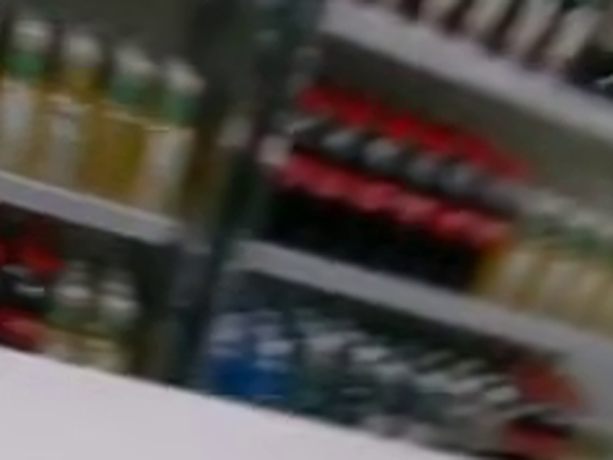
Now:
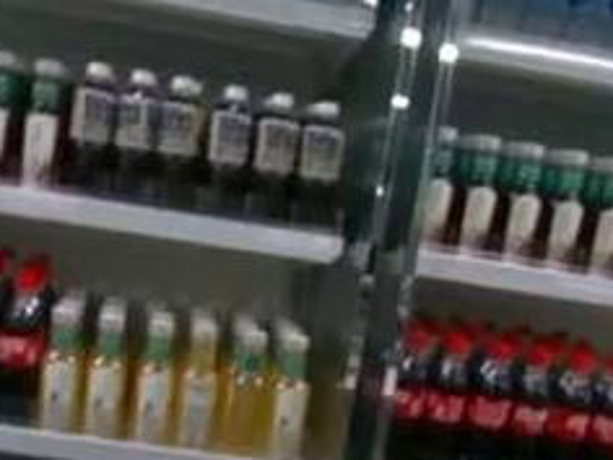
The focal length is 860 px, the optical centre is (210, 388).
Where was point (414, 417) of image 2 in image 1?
[293, 187]
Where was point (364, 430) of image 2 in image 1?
[243, 193]
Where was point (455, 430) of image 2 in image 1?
[333, 208]
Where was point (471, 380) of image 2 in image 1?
[357, 158]
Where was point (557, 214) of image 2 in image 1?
out of view
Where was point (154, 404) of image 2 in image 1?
[14, 126]
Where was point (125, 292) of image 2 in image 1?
out of view
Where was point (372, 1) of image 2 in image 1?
out of view
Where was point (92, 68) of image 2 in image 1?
out of view
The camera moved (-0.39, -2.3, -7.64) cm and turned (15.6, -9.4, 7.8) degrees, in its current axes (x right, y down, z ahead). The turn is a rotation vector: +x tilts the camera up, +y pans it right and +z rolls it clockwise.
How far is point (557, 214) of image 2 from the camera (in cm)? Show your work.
In image 1: out of view, so can't triangulate
Estimated depth ≈ 137.6 cm
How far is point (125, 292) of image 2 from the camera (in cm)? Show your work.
In image 1: out of view, so can't triangulate
Estimated depth ≈ 162.2 cm
